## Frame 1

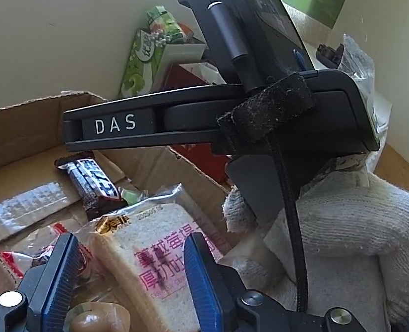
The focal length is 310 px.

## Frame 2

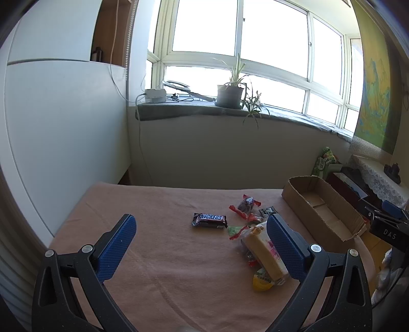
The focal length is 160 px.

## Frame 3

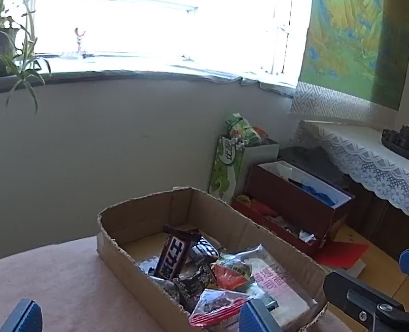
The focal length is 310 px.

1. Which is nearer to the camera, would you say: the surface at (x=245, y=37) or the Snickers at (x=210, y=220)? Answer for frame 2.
the Snickers at (x=210, y=220)
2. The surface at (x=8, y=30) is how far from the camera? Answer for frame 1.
50.5 centimeters
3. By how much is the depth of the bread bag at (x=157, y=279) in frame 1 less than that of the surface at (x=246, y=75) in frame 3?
82.2 centimeters
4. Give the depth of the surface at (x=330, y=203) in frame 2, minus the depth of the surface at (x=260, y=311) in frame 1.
30.1 centimeters
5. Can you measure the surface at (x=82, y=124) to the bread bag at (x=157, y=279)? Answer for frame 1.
12.2 centimeters
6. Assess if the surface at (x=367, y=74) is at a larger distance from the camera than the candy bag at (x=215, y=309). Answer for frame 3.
yes
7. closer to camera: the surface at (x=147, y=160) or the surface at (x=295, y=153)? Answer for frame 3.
the surface at (x=147, y=160)
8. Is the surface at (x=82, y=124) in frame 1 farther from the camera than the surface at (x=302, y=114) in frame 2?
no
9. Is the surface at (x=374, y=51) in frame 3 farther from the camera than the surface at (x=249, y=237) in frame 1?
yes
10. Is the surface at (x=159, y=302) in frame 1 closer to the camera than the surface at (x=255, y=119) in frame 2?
yes
